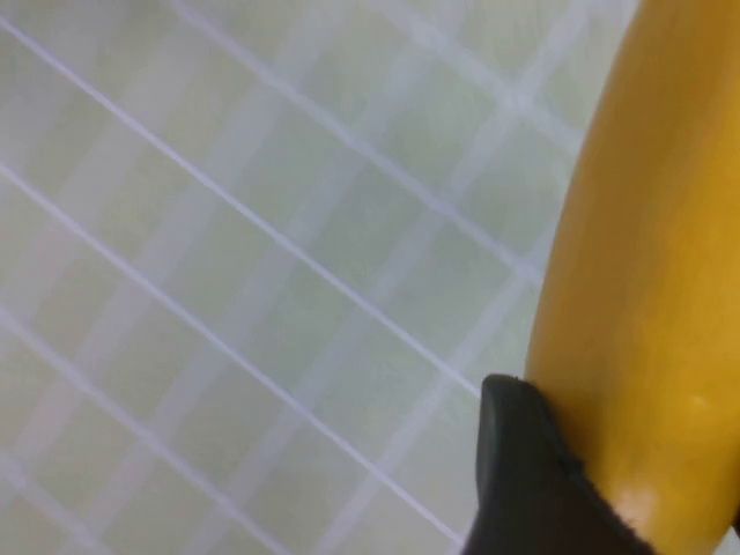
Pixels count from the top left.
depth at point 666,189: 89 millimeters
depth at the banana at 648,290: 91 millimeters
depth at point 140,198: 303 millimeters
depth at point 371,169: 280 millimeters
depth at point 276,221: 289 millimeters
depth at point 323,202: 285 millimeters
